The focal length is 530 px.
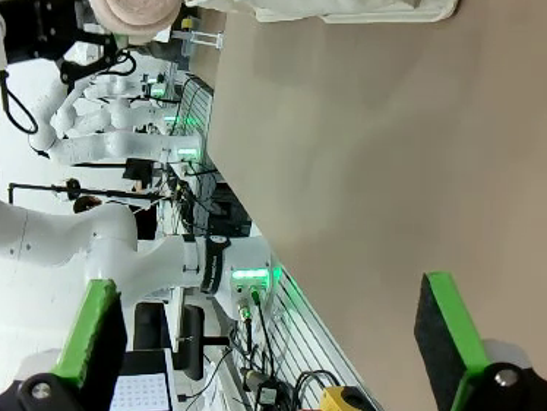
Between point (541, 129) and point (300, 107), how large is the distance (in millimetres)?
416

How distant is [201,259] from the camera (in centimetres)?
112.2

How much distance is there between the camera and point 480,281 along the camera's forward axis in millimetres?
332

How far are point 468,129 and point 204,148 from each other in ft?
6.386

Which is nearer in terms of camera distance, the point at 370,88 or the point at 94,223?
the point at 370,88

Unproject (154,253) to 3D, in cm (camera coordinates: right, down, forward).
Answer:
(-24.9, 10.3, 108.7)

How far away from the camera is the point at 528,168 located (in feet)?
0.973

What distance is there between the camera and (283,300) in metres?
1.097

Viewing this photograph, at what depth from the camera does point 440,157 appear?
0.385 meters

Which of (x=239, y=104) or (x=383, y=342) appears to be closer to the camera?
(x=383, y=342)

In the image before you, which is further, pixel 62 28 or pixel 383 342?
pixel 62 28

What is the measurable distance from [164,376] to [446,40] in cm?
131.1

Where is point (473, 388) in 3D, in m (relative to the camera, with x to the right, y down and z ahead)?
(0.040, 0.037, 0.097)

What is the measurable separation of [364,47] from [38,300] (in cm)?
440.4

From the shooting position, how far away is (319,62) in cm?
62.3

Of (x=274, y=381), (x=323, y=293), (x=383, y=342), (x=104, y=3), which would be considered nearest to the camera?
(x=104, y=3)

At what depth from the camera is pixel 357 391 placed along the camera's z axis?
29.58 inches

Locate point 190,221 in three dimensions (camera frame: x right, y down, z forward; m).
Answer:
(-0.373, 0.075, 2.373)

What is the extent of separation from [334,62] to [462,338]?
0.516 m

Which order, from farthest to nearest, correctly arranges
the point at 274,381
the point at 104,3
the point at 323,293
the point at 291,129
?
the point at 274,381 → the point at 291,129 → the point at 323,293 → the point at 104,3

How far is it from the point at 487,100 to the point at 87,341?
0.310 m

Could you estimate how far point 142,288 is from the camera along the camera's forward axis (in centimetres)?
107.9

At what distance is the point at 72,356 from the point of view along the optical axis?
0.106 metres
